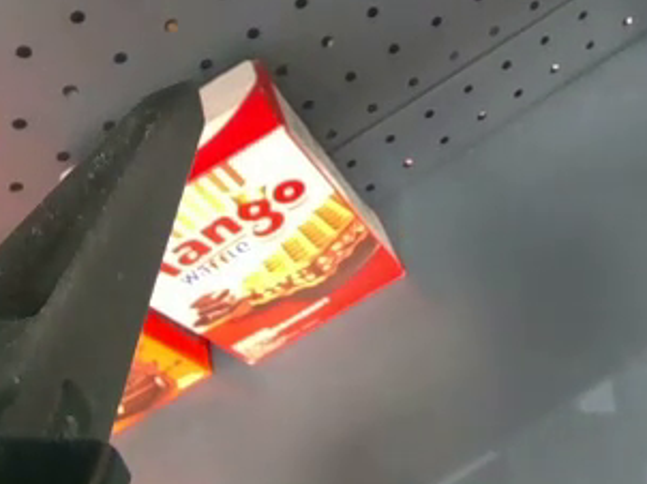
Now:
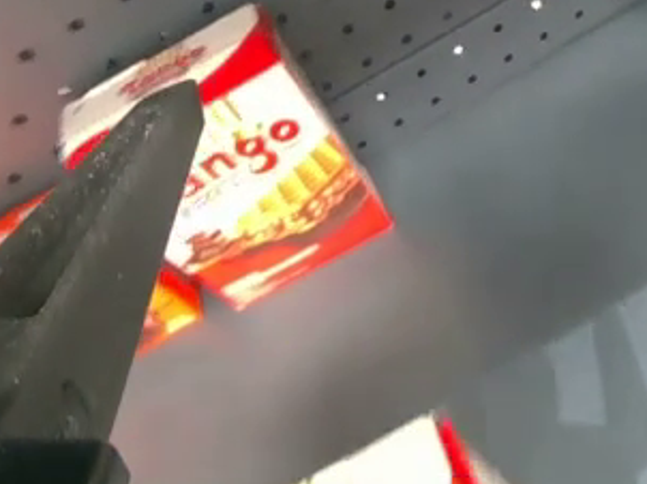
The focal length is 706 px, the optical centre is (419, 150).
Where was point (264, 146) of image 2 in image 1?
[268, 209]
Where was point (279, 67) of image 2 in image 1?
[280, 130]
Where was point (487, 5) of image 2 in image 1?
[494, 42]
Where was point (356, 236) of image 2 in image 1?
[367, 286]
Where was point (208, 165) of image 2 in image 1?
[211, 232]
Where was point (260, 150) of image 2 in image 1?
[264, 213]
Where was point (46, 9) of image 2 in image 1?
[37, 77]
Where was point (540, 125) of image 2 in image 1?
[554, 163]
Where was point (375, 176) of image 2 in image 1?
[385, 221]
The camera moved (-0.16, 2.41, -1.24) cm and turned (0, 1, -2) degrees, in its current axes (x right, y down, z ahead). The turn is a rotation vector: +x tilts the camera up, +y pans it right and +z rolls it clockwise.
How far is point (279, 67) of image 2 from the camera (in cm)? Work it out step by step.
In image 1: (280, 130)
Lens distortion: small
Without the rotation = (280, 130) rotated by (0, -1, 2) degrees = (268, 125)
Shift in y = 125 - 67 = 58 px
Pixels from centre = 125 - 150 = -25 px
Depth = (focal length * move down - pixels from centre * move ahead) / shift = (706 * 2.41 - (-25) * (-1.24)) / 58 = (1701.46 - 31) / 58 = 1670.46 / 58 = 28.8 cm
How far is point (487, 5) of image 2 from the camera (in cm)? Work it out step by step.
In image 1: (494, 42)
Lens distortion: small
Without the rotation = (494, 42) rotated by (0, -1, 2) degrees = (485, 45)
Shift in y = 45 - 5 = 40 px
Pixels from centre = 45 - 150 = -105 px
Depth = (focal length * move down - pixels from centre * move ahead) / shift = (706 * 2.41 - (-105) * (-1.24)) / 40 = (1701.46 - 130.2) / 40 = 1571.26 / 40 = 39.3 cm
